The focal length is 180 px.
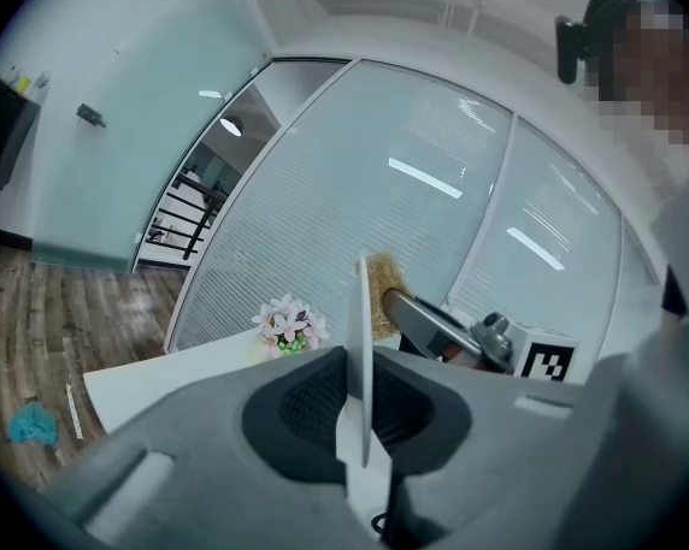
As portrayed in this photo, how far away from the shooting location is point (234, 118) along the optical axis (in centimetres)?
230.0

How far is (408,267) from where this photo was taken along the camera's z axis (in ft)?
2.195

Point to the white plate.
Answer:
[360, 339]

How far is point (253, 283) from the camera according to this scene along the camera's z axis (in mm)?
780

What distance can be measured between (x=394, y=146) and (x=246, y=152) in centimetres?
345.1

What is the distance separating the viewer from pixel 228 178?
3.234 metres

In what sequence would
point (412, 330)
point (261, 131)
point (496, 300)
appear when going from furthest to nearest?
point (261, 131) > point (496, 300) > point (412, 330)

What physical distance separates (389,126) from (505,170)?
0.603 metres

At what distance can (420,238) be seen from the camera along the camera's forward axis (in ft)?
2.188

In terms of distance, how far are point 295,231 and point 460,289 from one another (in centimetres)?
71.0

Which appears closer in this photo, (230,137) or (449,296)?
(449,296)

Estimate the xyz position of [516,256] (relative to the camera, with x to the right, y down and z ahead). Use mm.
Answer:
(720, -62, 587)

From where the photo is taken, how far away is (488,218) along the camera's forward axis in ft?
1.984

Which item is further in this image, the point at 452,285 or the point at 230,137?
the point at 230,137

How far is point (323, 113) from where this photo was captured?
78.2cm

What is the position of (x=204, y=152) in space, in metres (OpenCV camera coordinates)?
(-3.360, -2.817, 3.130)

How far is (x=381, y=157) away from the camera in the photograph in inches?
28.10

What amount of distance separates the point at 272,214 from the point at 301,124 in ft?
1.816
